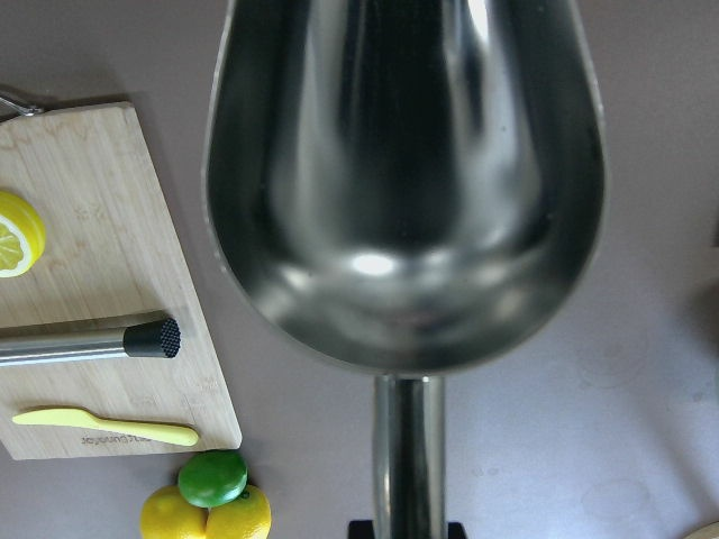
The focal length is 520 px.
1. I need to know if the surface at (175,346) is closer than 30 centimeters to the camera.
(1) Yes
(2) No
(2)
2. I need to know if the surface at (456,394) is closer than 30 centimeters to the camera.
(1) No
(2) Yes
(1)
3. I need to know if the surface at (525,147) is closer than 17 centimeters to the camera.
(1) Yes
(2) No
(1)
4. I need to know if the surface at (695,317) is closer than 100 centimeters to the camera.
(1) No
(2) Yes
(2)
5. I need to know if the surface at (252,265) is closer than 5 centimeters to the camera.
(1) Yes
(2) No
(2)
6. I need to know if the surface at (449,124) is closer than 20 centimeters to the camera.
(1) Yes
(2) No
(1)
